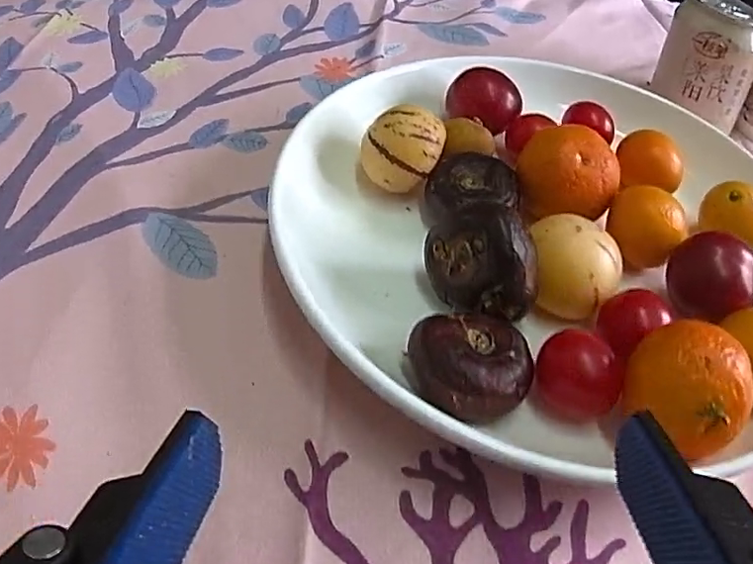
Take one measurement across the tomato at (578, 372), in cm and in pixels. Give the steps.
Real size ≈ 3.1 cm
Endpoints: (578, 329), (578, 421)
Size in the image = 421 - 329 = 92 px
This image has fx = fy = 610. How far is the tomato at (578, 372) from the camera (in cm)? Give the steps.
Distance from the camera = focal length * real size / size in the image = 610 * 3.1 / 92 = 20.6 cm
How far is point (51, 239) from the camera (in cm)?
23.8
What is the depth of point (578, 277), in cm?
21.8
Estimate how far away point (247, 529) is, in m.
0.17
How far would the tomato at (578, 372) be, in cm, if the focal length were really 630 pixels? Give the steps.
Distance from the camera = focal length * real size / size in the image = 630 * 3.1 / 92 = 21.2 cm
